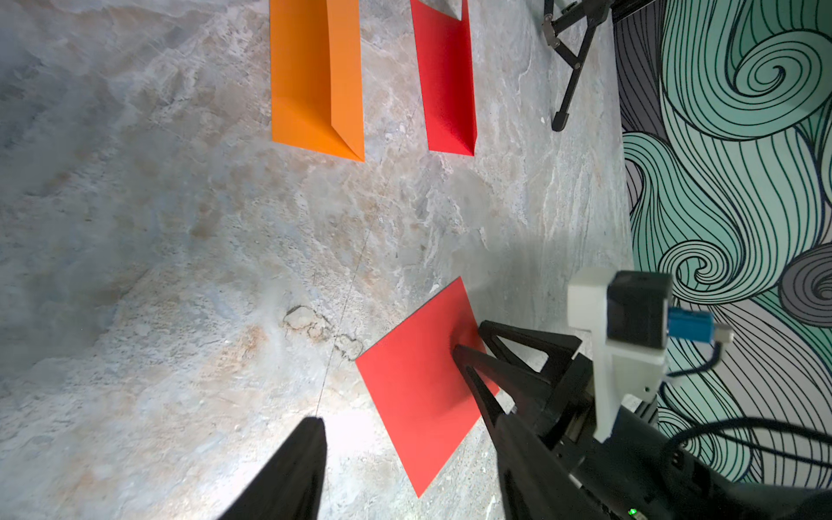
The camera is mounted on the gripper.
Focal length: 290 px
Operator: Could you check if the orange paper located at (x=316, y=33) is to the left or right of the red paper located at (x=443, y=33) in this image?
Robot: left
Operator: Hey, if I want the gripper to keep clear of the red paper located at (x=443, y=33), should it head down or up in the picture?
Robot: down
